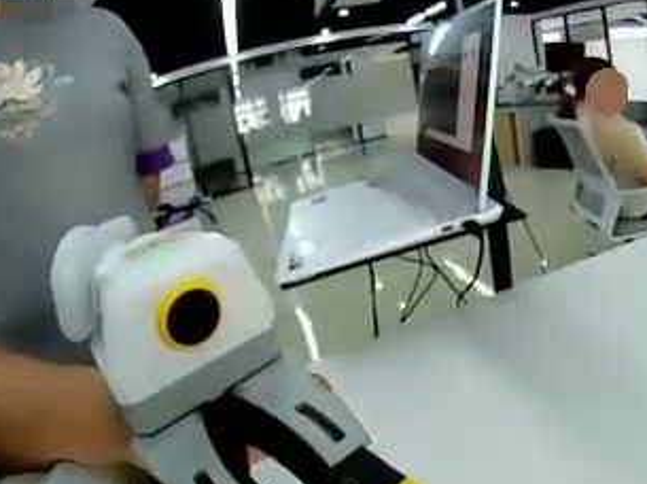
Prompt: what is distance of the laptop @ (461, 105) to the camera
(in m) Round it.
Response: 0.54 m or so.

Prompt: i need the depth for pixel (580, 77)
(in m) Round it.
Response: I'd say 1.59 m.

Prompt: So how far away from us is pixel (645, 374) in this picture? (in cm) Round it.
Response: I'd estimate 36 cm.

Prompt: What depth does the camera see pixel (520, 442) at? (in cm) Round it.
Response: Looks like 34 cm.

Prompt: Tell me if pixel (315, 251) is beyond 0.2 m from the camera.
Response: Yes.

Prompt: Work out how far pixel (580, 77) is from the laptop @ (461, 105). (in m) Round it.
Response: Around 1.47 m, point to point.

